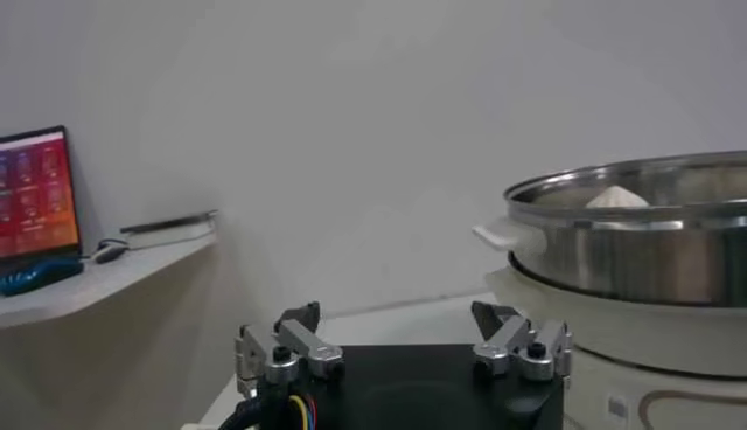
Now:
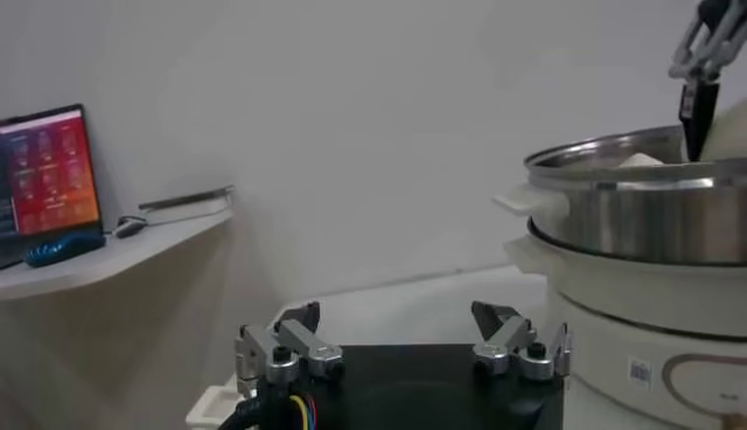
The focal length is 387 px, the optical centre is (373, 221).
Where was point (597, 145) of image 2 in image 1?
[575, 176]
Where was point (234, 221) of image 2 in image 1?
[217, 245]
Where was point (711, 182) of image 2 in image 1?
[681, 225]
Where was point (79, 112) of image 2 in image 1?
[62, 134]
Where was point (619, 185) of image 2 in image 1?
[594, 224]
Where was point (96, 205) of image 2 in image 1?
[75, 227]
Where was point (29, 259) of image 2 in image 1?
[2, 288]
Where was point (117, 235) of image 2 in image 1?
[96, 260]
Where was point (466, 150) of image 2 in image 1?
[450, 176]
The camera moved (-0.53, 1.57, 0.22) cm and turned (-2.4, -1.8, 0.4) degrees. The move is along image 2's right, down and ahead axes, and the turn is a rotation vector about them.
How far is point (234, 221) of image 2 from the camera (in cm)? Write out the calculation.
In image 1: (217, 245)
Lens distortion: small
With the camera's turn undone = (217, 245) rotated by (2.4, 1.8, -0.4) degrees = (231, 230)
Shift in y = 230 - 221 = 9 px, too small to triangulate
Estimated depth: about 74.6 cm
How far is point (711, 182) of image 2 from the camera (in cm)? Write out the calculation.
In image 1: (681, 225)
Lens distortion: small
With the camera's turn undone = (681, 225) rotated by (2.4, 1.8, -0.4) degrees = (702, 206)
Shift in y = 206 - 182 = 24 px
Pixels from centre = 206 - 221 = -15 px
Depth = (focal length * move down - pixels from centre * move ahead) / shift = (387 * 1.57 - (-15) * 0.22) / 24 = (607.59 - (-3.3)) / 24 = 610.89 / 24 = 25.5 cm
